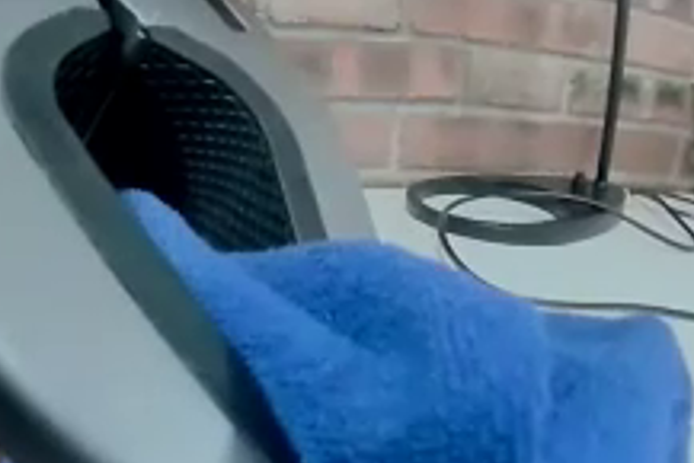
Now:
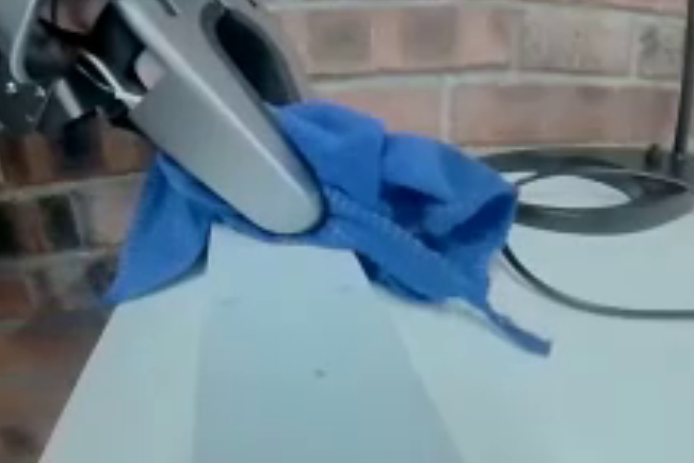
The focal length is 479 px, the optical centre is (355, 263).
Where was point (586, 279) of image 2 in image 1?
[516, 278]
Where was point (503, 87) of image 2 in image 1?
[447, 118]
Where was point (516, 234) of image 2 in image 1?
[453, 240]
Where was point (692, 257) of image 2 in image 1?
[610, 263]
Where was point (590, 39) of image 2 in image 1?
[526, 79]
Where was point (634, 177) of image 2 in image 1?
[561, 199]
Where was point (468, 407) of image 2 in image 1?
hidden
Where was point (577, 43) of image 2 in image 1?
[515, 81]
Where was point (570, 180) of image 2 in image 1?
[503, 201]
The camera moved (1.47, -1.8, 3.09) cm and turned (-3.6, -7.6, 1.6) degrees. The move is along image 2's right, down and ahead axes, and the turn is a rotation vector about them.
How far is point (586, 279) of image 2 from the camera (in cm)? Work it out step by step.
In image 1: (516, 278)
Lens distortion: too large to triangulate
Depth by eye ≈ 21.7 cm
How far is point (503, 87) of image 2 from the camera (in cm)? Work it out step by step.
In image 1: (447, 118)
Lens distortion: too large to triangulate
Depth by eye ≈ 36.9 cm
